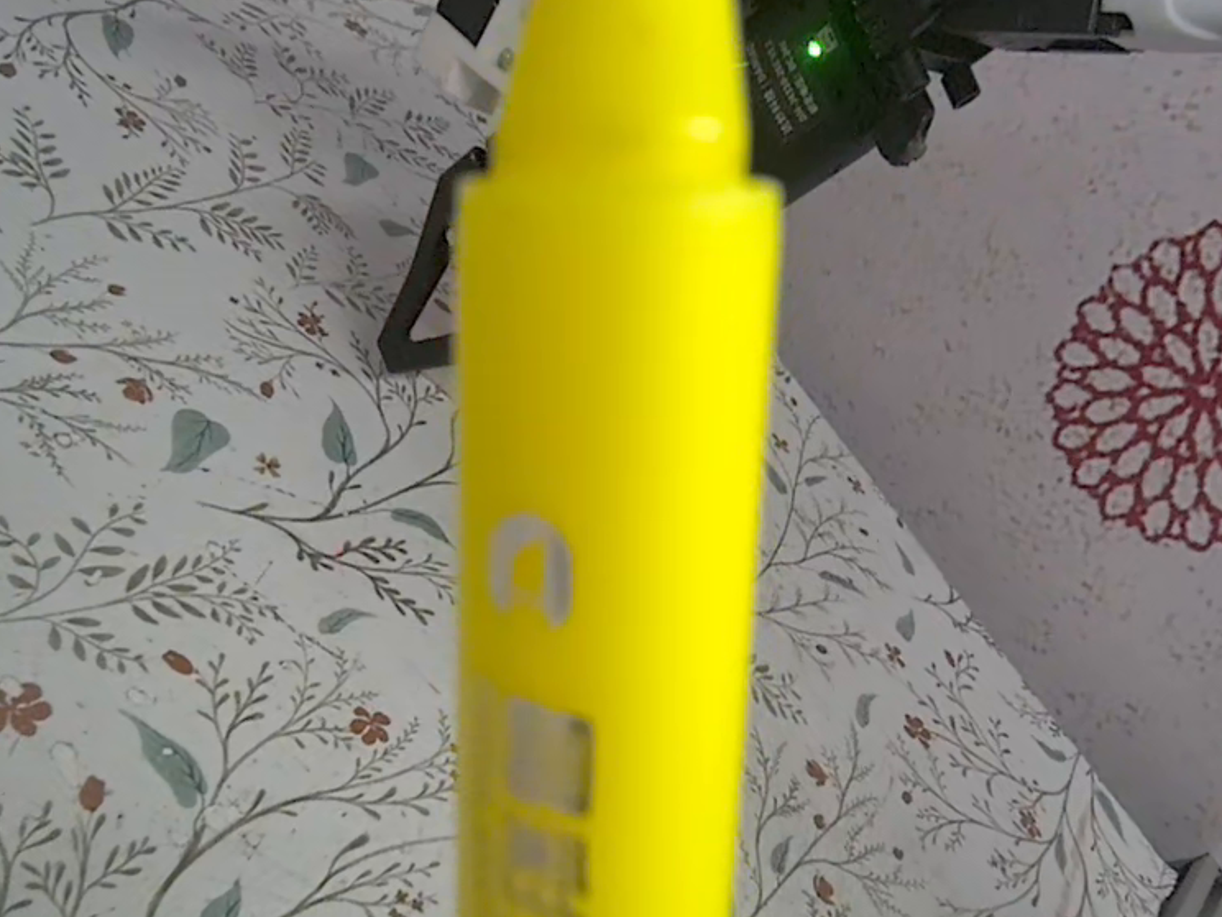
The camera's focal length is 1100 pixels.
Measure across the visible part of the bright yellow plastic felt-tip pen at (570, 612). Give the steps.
Actual size ≈ 1.4 cm
Edge pixels: (458, 612), (750, 613)
Size in the image = √((750 − 458)² + (613 − 612)²) = 292 px
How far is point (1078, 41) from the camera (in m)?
0.304
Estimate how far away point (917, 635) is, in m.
0.615
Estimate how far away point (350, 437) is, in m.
0.433
